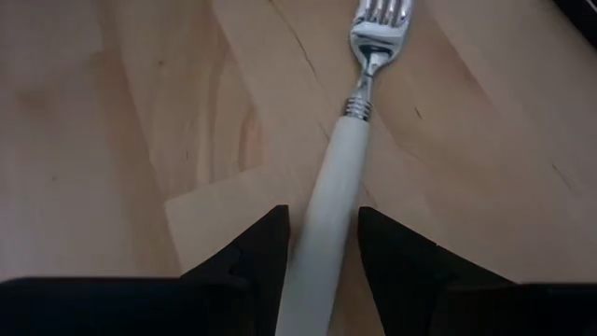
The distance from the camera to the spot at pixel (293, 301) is 9 centimeters.
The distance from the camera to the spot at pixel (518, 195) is 10 centimeters.
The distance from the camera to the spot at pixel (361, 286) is 10 centimeters.
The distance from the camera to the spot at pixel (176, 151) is 11 centimeters.
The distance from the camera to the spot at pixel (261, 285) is 6 centimeters.
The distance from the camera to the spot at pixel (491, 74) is 11 centimeters.
